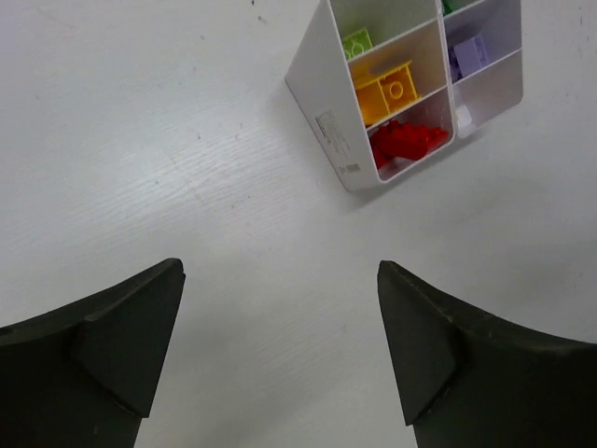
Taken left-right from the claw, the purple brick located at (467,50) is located 176 millimeters to the right.
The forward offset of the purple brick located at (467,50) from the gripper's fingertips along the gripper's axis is 279 millimeters.
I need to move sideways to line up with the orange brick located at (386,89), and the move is 82 millimeters to the right.
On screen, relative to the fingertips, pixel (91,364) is lower.
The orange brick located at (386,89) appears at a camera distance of 300 millimeters.
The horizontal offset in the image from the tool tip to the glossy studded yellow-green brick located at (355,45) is 64 millimeters to the right.
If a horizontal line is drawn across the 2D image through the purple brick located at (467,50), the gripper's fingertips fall below it.
